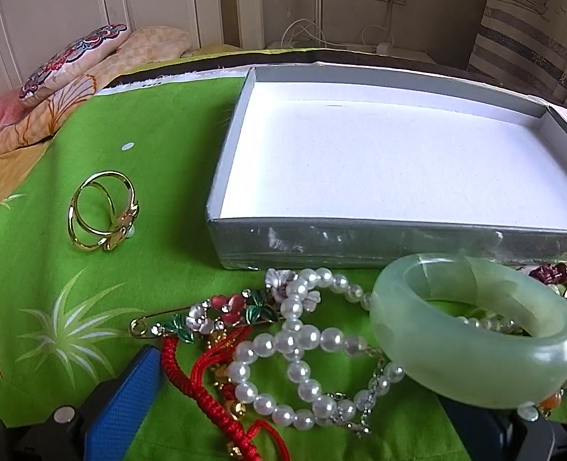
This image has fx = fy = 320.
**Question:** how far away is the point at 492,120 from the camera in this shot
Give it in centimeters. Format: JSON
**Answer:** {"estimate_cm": 22.8}

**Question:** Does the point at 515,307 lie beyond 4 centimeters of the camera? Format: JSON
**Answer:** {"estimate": true}

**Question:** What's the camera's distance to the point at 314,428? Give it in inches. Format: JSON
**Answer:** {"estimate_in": 3.6}

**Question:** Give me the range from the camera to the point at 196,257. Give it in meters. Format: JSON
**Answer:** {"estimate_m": 0.142}

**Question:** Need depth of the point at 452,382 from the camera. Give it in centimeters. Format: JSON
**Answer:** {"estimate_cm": 6.1}

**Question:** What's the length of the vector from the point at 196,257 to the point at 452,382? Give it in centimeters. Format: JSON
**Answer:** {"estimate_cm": 11.7}

